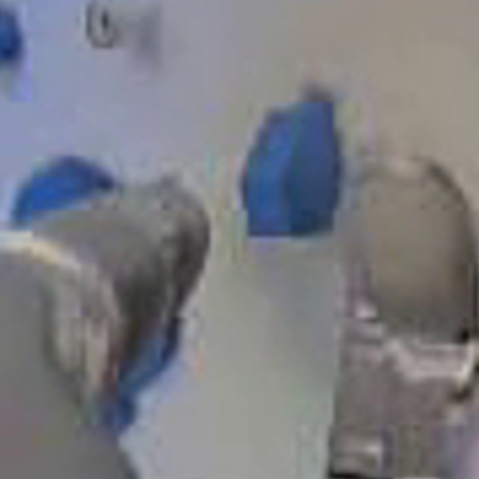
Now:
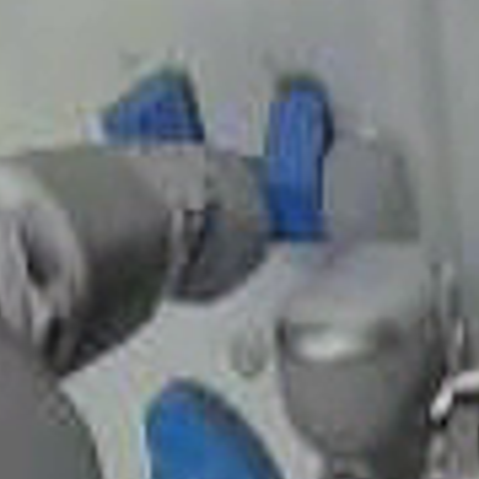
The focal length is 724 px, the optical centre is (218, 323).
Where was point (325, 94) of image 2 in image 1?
out of view
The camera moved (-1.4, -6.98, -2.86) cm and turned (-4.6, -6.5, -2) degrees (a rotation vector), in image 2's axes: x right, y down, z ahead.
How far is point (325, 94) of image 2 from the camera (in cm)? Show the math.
Match in image 1: out of view, so can't triangulate
Estimated depth ≈ 12.9 cm
